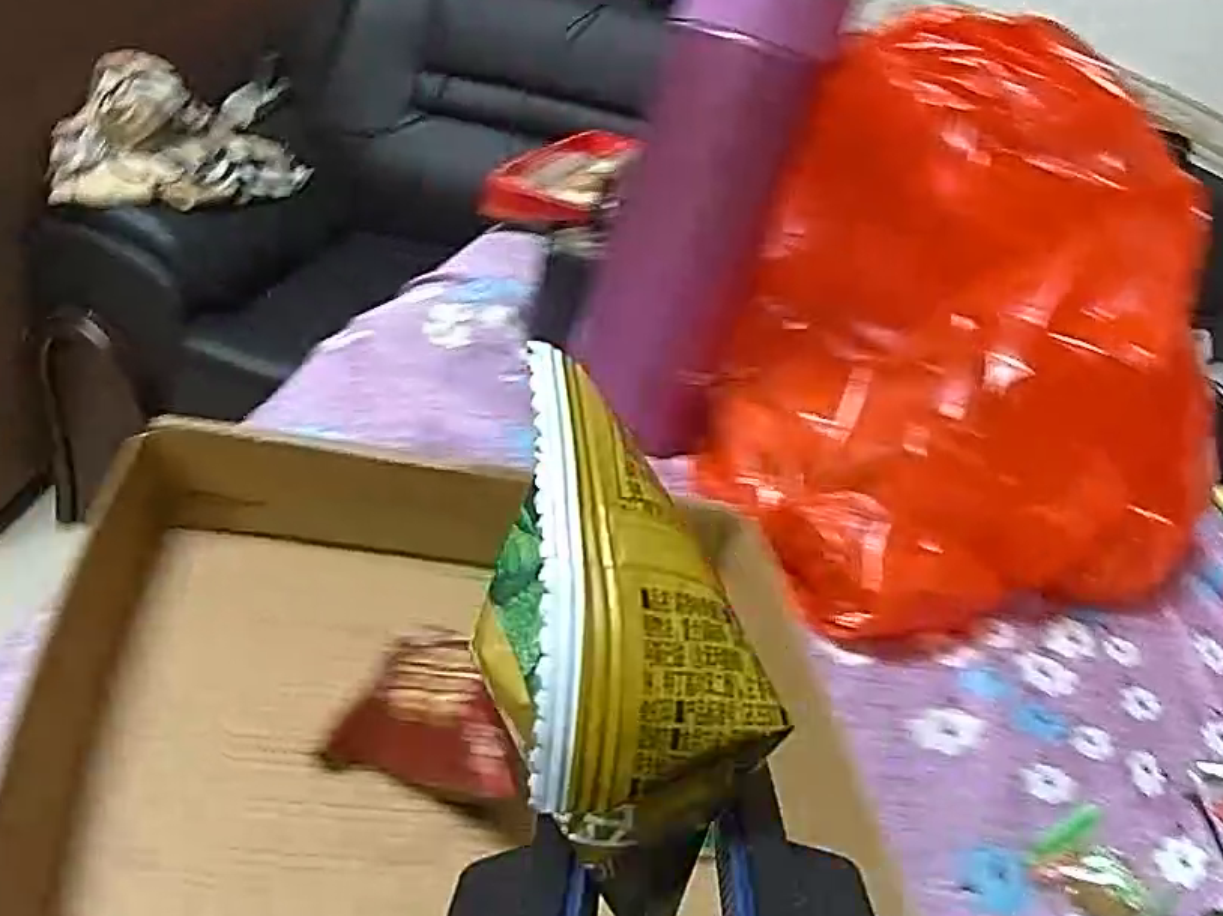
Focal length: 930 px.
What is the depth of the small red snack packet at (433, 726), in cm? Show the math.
Real size: about 4.0 cm
Endpoints: (416, 788), (460, 636)
Size in pixels = sqrt((460 - 416)^2 + (788 - 636)^2) = 158 px
Distance from the camera = focal length * real size / size in pixels = 930 * 4.0 / 158 = 23.5 cm
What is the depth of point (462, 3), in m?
1.323
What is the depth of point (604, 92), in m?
1.364
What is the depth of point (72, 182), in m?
0.972
